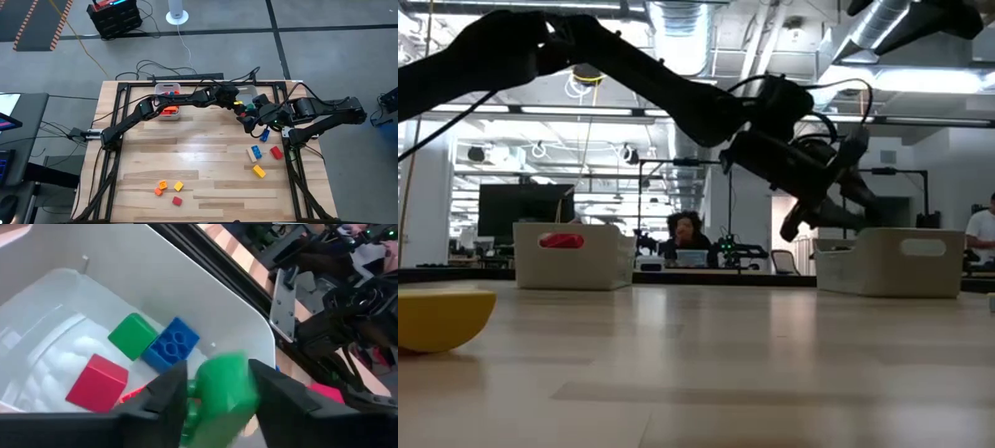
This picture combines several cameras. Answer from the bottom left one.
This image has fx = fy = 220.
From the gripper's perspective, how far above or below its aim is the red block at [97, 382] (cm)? down by 2.8
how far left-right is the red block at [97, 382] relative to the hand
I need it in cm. left by 7.8
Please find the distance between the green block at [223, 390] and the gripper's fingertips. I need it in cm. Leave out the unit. 1.9
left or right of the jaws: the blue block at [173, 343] left
